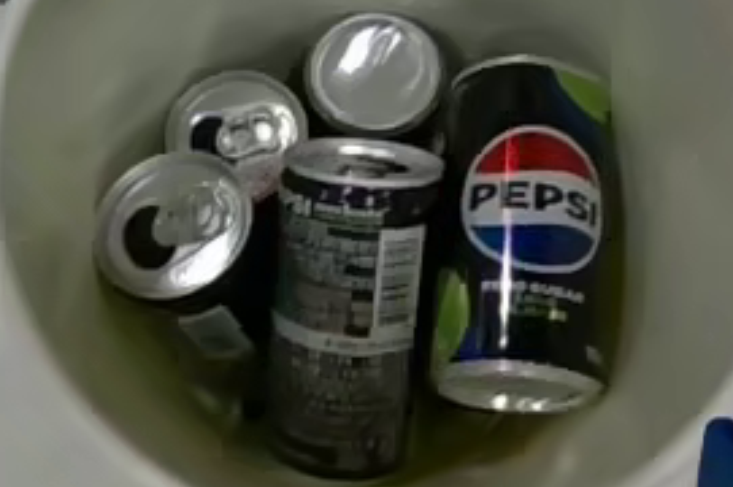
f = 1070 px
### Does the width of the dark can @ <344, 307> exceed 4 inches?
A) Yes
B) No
B

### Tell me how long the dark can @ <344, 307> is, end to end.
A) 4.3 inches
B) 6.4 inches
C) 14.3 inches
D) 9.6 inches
A

